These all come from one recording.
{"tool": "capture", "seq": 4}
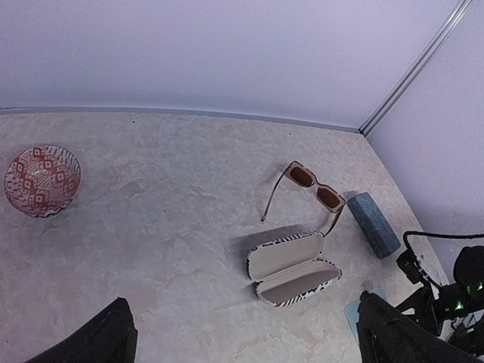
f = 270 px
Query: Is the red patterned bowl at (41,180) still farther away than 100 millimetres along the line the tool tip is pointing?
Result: Yes
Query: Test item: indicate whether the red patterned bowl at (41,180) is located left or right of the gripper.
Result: Left
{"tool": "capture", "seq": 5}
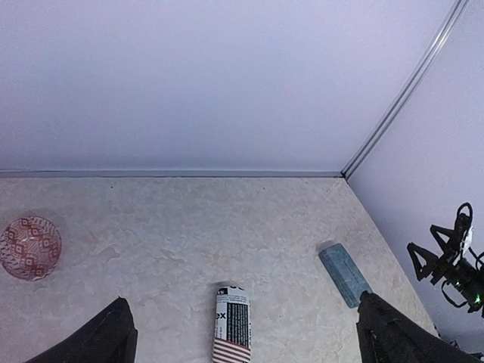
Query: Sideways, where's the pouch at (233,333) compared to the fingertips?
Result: Left: 16 millimetres
